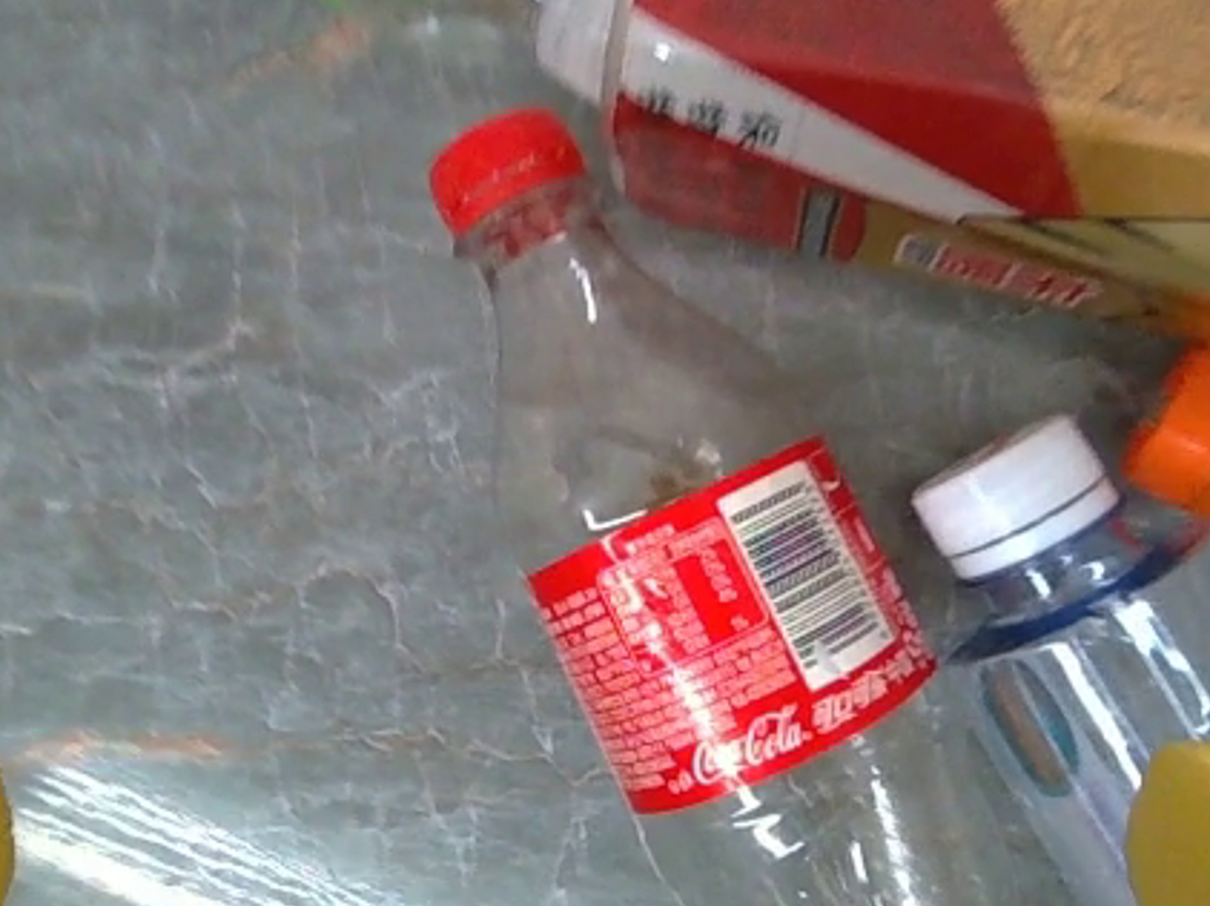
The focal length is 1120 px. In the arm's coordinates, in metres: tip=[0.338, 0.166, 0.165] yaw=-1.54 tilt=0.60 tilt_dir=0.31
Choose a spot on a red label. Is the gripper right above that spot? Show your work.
Red label: pixel (726, 629)
Going straight down, the gripper lands at: (671, 660)
Error right in the picture: about 0.009 m
Error up in the picture: about 0.005 m
Picture right, in the arm's axes = (cos(yaw), sin(yaw)) = (cos(-1.54), sin(-1.54)) = (0.031, -1.000)
Picture up, in the arm's axes = (-sin(yaw), cos(yaw)) = (1.000, 0.031)
Move = error right * picture right + error up * picture up = 0.009 * (0.031, -1.000) + 0.005 * (1.000, 0.031) = (0.005, -0.009) m
Goal = tip + move = (0.338, 0.166) + (0.005, -0.009) = (0.343, 0.157) m
Length of the move = sqrt(0.005^2 + (-0.009)^2) = 0.010 m
Lined up (within 0.02 m)? 0.010 < 0.02, so yes
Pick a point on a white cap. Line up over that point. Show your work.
White cap: pixel (1039, 528)
Going straight down, the gripper lands at: (671, 660)
Error right in the picture: about 0.062 m
Error up in the picture: about 0.020 m
Picture right, in the arm's axes = (cos(yaw), sin(yaw)) = (cos(-1.54), sin(-1.54)) = (0.031, -1.000)
Picture up, in the arm's axes = (-sin(yaw), cos(yaw)) = (1.000, 0.031)
Move = error right * picture right + error up * picture up = 0.062 * (0.031, -1.000) + 0.020 * (1.000, 0.031) = (0.022, -0.061) m
Goal = tip + move = (0.338, 0.166) + (0.022, -0.061) = (0.360, 0.105) m
Length of the move = sqrt(0.022^2 + (-0.061)^2) = 0.065 m
Lined up already (within 0.02 m)? 0.065 >= 0.02, so no
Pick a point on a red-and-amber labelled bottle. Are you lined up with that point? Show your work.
Red-and-amber labelled bottle: pixel (1013, 98)
Going straight down, the gripper lands at: (671, 660)
Error right in the picture: about 0.056 m
Error up in the picture: about 0.087 m
Picture right, in the arm's axes = (cos(yaw), sin(yaw)) = (cos(-1.54), sin(-1.54)) = (0.031, -1.000)
Picture up, in the arm's axes = (-sin(yaw), cos(yaw)) = (1.000, 0.031)
Move = error right * picture right + error up * picture up = 0.056 * (0.031, -1.000) + 0.087 * (1.000, 0.031) = (0.089, -0.053) m
Goal = tip + move = (0.338, 0.166) + (0.089, -0.053) = (0.427, 0.113) m
Length of the move = sqrt(0.089^2 + (-0.053)^2) = 0.104 m
Lined up (within 0.02 m)? 0.104 >= 0.02, so no
